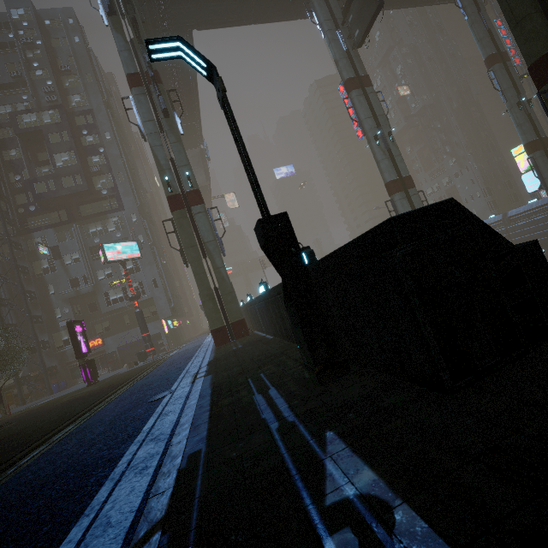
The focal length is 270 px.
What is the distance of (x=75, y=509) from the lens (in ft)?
11.0

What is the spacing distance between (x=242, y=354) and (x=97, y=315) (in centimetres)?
3372

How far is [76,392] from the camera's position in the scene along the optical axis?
20.4 m

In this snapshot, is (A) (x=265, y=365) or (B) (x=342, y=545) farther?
(A) (x=265, y=365)

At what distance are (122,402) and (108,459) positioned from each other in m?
5.85

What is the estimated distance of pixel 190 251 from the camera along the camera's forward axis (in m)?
17.4

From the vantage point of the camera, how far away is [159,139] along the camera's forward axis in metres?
18.2

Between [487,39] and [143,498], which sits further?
[487,39]

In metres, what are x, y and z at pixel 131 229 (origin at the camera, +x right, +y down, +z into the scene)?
(-18.49, -5.72, 35.53)

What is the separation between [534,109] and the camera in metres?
63.6

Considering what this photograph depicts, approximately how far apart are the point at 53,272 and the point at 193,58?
37.6m

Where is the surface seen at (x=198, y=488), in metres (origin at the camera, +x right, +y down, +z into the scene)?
(-0.79, 2.24, 2.86)

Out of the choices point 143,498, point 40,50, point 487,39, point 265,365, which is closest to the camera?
point 143,498

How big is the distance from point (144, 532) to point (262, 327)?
1233 centimetres

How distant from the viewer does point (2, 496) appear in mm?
4699

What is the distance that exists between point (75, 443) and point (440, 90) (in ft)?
261

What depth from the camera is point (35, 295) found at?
32.2m

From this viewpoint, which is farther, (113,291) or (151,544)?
(113,291)

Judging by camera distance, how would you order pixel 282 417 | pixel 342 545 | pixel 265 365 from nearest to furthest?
1. pixel 342 545
2. pixel 282 417
3. pixel 265 365

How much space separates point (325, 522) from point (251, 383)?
14.3 ft

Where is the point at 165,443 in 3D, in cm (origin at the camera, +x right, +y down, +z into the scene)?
(-177, 277, 447)

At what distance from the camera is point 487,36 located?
1014 inches

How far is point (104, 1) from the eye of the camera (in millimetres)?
18500
